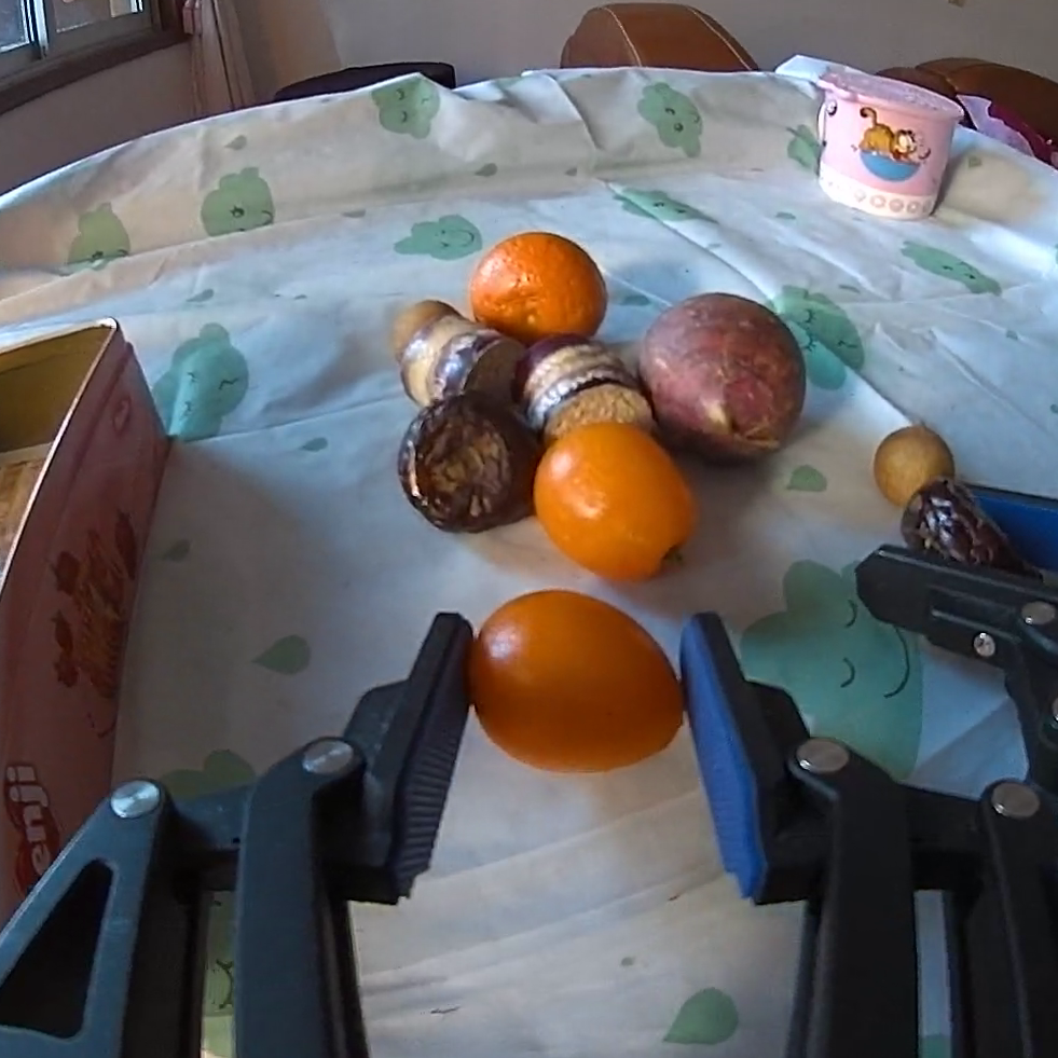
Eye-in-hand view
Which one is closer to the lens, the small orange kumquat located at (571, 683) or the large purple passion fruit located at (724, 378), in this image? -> the small orange kumquat
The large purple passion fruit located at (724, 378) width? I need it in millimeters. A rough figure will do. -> 43 mm
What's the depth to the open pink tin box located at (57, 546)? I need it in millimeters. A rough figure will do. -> 114 mm
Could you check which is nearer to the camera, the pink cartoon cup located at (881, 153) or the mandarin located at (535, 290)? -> the mandarin
